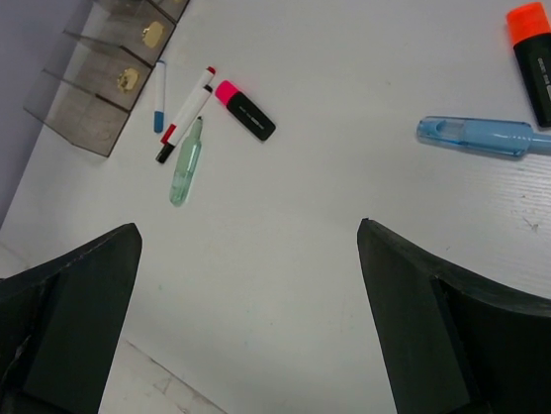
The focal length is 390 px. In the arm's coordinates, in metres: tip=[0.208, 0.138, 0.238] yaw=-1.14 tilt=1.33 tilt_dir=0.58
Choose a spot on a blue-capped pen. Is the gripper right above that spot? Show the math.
Blue-capped pen: at (503, 137)
Spot straight below the gripper: (405, 292)
Offset right in the picture ≈ 0.095 m
Offset up in the picture ≈ 0.105 m
Picture right, in the arm's axes = (cos(yaw), sin(yaw)) = (cos(-1.14), sin(-1.14)) = (0.418, -0.909)
Picture up, in the arm's axes = (-sin(yaw), cos(yaw)) = (0.909, 0.418)
Move = offset right × picture right + offset up × picture up = 0.095 × (0.418, -0.909) + 0.105 × (0.909, 0.418) = (0.135, -0.042) m
New position = tip + move = (0.208, 0.138) + (0.135, -0.042) = (0.343, 0.096) m
Distance to move = √(0.135² + (-0.042)²) = 0.141 m
Lined up (within 0.02 m)? 0.141 ≥ 0.02, so no
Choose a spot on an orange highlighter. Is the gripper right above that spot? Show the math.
Orange highlighter: at (535, 48)
Spot straight below the gripper: (405, 292)
Offset right in the picture ≈ 0.133 m
Offset up in the picture ≈ 0.169 m
Picture right, in the arm's axes = (cos(yaw), sin(yaw)) = (cos(-1.14), sin(-1.14)) = (0.418, -0.909)
Picture up, in the arm's axes = (-sin(yaw), cos(yaw)) = (0.909, 0.418)
Move = offset right × picture right + offset up × picture up = 0.133 × (0.418, -0.909) + 0.169 × (0.909, 0.418) = (0.209, -0.050) m
New position = tip + move = (0.208, 0.138) + (0.209, -0.050) = (0.417, 0.088) m
Distance to move = √(0.209² + (-0.050)²) = 0.215 m
Lined up (within 0.02 m)? 0.215 ≥ 0.02, so no
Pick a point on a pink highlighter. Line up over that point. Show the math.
Pink highlighter: at (236, 102)
Spot straight below the gripper: (405, 292)
Offset right in the picture ≈ -0.153 m
Offset up in the picture ≈ 0.229 m
Picture right, in the arm's axes = (cos(yaw), sin(yaw)) = (cos(-1.14), sin(-1.14)) = (0.418, -0.909)
Picture up, in the arm's axes = (-sin(yaw), cos(yaw)) = (0.909, 0.418)
Move = offset right × picture right + offset up × picture up = -0.153 × (0.418, -0.909) + 0.229 × (0.909, 0.418) = (0.144, 0.235) m
New position = tip + move = (0.208, 0.138) + (0.144, 0.235) = (0.352, 0.373) m
Distance to move = √(0.144² + 0.235²) = 0.276 m
Lined up before moving (within 0.02 m)? 0.276 ≥ 0.02, so no
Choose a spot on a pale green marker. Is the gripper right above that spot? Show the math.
Pale green marker: at (191, 147)
Spot straight below the gripper: (405, 292)
Offset right in the picture ≈ -0.228 m
Offset up in the picture ≈ 0.194 m
Picture right, in the arm's axes = (cos(yaw), sin(yaw)) = (cos(-1.14), sin(-1.14)) = (0.418, -0.909)
Picture up, in the arm's axes = (-sin(yaw), cos(yaw)) = (0.909, 0.418)
Move = offset right × picture right + offset up × picture up = -0.228 × (0.418, -0.909) + 0.194 × (0.909, 0.418) = (0.081, 0.288) m
New position = tip + move = (0.208, 0.138) + (0.081, 0.288) = (0.289, 0.426) m
Distance to move = √(0.081² + 0.288²) = 0.299 m
Lined up (within 0.02 m)? 0.299 ≥ 0.02, so no
